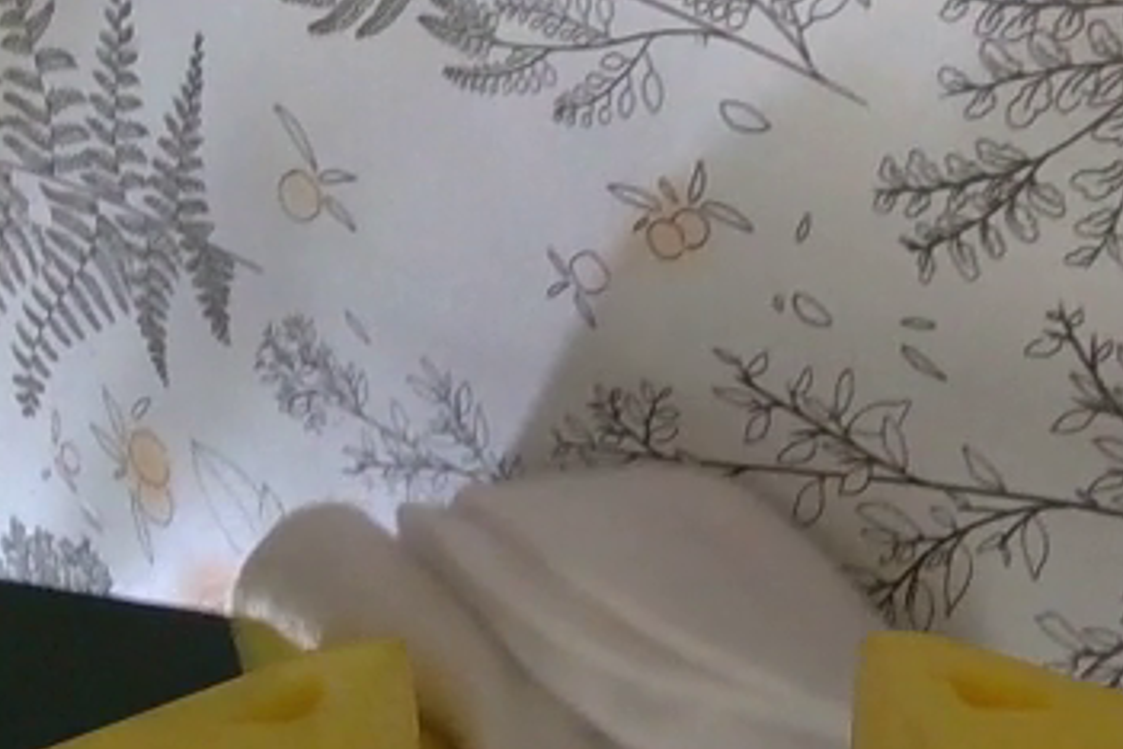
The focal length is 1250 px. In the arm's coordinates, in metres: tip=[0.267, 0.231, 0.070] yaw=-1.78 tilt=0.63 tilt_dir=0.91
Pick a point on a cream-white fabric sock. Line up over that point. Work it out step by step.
Cream-white fabric sock: at (628, 651)
Going straight down, the gripper lands at: (912, 454)
Offset right in the image ≈ -0.028 m
Offset up in the image ≈ -0.024 m
Image right, in the arm's axes = (cos(yaw), sin(yaw)) = (cos(-1.78), sin(-1.78)) = (-0.208, -0.978)
Image up, in the arm's axes = (-sin(yaw), cos(yaw)) = (0.978, -0.208)
Move = offset right · image right + offset up · image up = -0.028 · (-0.208, -0.978) + (-0.024) · (0.978, -0.208) = (-0.018, 0.032) m
Target = tip + move = (0.267, 0.231) + (-0.018, 0.032) = (0.249, 0.263) m
Length of the move = √((-0.018)² + 0.032²) = 0.037 m
Lined up to begin with (within 0.02 m)? 0.037 ≥ 0.02, so no
